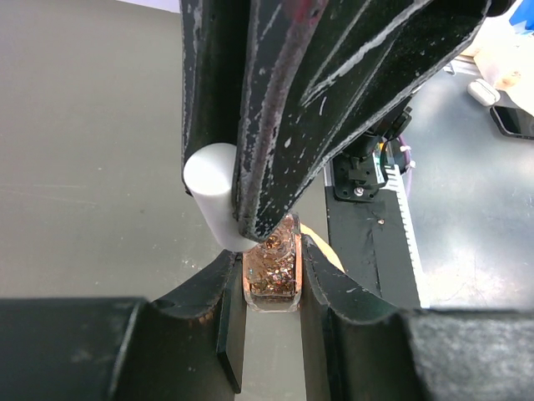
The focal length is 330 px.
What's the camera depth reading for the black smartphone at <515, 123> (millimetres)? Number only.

635

